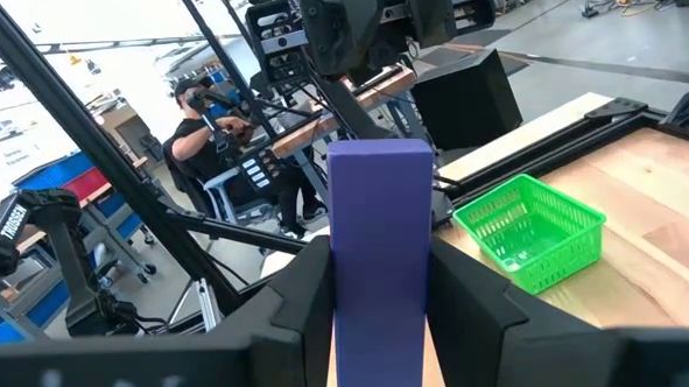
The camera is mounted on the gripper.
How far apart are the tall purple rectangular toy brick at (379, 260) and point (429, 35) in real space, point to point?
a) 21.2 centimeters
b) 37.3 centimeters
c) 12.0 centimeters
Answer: a
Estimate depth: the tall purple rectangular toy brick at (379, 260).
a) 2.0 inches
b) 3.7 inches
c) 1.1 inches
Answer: b
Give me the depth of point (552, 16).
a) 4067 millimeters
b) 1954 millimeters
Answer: a
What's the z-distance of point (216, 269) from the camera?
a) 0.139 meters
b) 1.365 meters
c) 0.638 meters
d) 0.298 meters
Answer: c
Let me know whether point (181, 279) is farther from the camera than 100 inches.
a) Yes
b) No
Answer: a
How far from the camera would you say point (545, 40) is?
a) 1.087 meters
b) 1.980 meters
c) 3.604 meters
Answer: c
